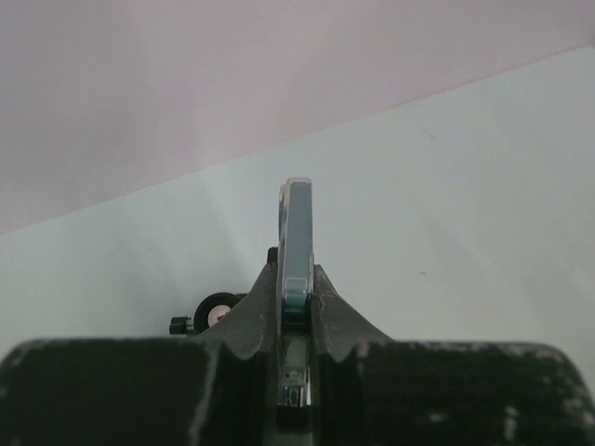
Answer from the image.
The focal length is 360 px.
From the camera's point of view, is the phone located at (x=296, y=228) or point (x=267, y=99) farther away?
Point (x=267, y=99)
Camera-to-point (x=236, y=203) range, in m? A rough figure will do.
0.44 m
how far away is point (x=66, y=162) from the camera in this shot
Report lengths in m. A rough figure will do.
0.34 m
I'm wondering how far point (x=165, y=310) is from the phone located at (x=296, y=228). Report lengths in m. A rough figure will do.
0.30 m
Say the depth of point (x=395, y=185). Report lengths in m. A rough figure will do.
0.48 m
In terms of depth, which comes first from the camera: point (x=165, y=310) or point (x=448, y=79)?
Point (x=165, y=310)
Camera-to-point (x=277, y=305) range, in m? A rough figure will do.
0.11 m
